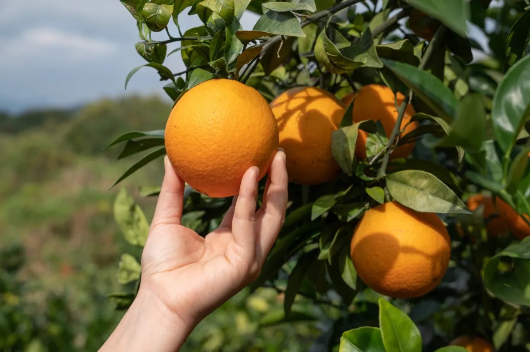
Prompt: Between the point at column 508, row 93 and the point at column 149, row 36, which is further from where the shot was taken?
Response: the point at column 149, row 36

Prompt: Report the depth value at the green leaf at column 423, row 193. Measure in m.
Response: 0.553 m

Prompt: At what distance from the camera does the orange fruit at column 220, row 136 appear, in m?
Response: 0.526 m

